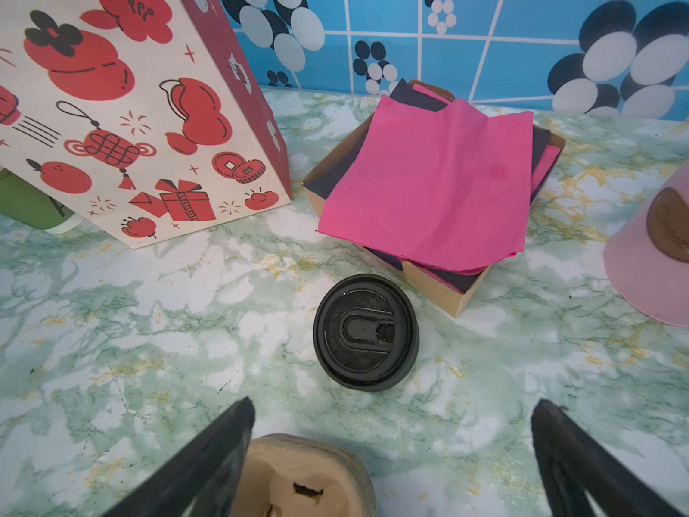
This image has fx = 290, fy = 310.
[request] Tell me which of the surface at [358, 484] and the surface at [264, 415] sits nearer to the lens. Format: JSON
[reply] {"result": "surface at [358, 484]"}
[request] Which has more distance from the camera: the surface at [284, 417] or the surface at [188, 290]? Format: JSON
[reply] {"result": "surface at [188, 290]"}
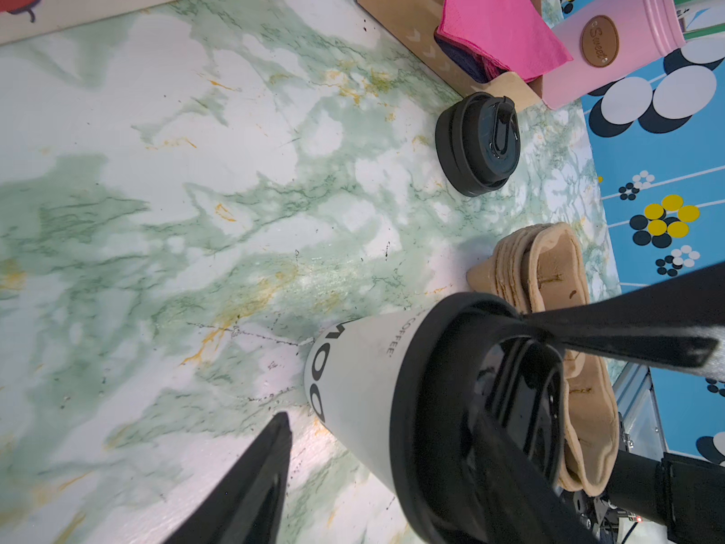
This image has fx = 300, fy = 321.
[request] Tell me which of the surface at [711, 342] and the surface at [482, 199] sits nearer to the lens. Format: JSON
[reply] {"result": "surface at [711, 342]"}
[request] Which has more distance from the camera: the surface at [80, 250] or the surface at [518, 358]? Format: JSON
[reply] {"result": "surface at [80, 250]"}
